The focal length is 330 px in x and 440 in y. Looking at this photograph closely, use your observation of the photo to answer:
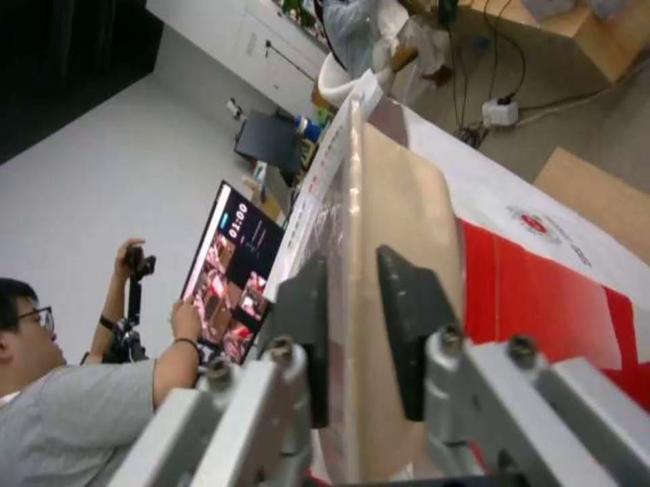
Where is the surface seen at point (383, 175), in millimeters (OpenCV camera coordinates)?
(30, -29, 168)

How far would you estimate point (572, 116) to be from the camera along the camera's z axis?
1361 millimetres

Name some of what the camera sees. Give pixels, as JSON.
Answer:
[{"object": "bowl", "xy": [405, 202]}]

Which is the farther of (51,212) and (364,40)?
(51,212)

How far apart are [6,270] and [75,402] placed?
282.2 centimetres

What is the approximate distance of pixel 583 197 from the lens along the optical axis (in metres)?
0.443

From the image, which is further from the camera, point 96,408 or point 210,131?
point 210,131

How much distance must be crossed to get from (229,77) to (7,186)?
3507 mm

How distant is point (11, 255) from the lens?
270.8 centimetres

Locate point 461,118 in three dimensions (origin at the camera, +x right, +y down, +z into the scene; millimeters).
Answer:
(854, -620, 2050)

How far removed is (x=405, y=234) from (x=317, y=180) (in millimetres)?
296

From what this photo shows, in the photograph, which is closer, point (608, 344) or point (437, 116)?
point (608, 344)

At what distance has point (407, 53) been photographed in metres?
2.067

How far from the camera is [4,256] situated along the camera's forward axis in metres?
2.671

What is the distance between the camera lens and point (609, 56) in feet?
3.432

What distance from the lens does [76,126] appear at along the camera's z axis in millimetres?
3987

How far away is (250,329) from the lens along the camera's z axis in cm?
143.3

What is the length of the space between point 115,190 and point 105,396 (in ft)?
12.239
